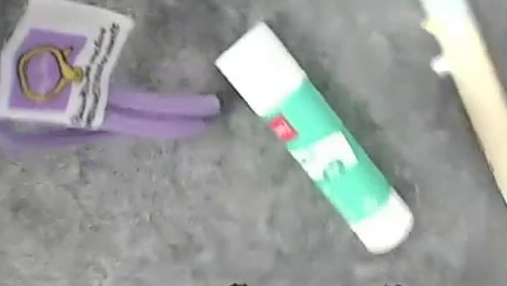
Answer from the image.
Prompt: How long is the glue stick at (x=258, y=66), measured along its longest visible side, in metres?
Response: 0.085 m end to end.

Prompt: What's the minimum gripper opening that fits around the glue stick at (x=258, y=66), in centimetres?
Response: Around 1.9 cm, I'd say.

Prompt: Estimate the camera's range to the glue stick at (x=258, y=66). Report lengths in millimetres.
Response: The depth is 174 mm.

